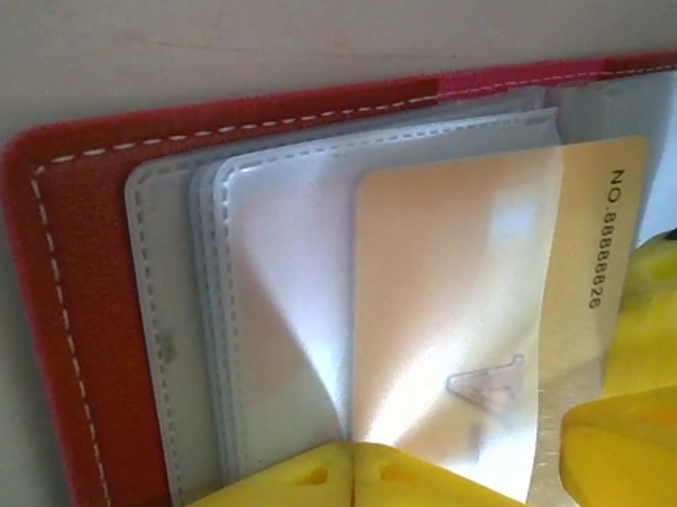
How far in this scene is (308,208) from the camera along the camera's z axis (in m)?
0.07

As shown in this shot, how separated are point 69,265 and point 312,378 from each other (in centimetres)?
3.5

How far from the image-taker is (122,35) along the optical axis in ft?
0.21

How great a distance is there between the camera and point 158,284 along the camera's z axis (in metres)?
0.07

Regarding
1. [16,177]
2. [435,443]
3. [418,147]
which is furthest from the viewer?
[435,443]

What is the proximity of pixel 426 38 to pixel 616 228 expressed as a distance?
0.156ft

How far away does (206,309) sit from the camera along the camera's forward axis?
73 millimetres

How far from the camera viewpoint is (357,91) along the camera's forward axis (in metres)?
0.08

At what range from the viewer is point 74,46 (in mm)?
62

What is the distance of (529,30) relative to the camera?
0.10 metres

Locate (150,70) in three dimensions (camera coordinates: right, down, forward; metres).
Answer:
(-0.021, -0.020, 0.067)

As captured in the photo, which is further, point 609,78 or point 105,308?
point 609,78

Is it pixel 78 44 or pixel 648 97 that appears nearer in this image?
pixel 78 44

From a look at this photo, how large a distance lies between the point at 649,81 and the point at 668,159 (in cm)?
2.1

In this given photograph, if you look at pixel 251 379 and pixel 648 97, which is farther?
pixel 648 97

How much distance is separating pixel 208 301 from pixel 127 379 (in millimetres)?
13

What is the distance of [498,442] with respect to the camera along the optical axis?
0.11 m

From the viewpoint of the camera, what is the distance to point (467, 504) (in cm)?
7.2

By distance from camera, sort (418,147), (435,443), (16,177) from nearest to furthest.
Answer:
(16,177), (418,147), (435,443)

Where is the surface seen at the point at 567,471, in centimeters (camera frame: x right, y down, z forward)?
(3.4, 3.2, 9.0)

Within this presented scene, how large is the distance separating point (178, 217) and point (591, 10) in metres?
0.09

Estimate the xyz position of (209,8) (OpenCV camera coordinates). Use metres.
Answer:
(-0.015, -0.028, 0.069)

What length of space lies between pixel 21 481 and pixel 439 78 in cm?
7.7
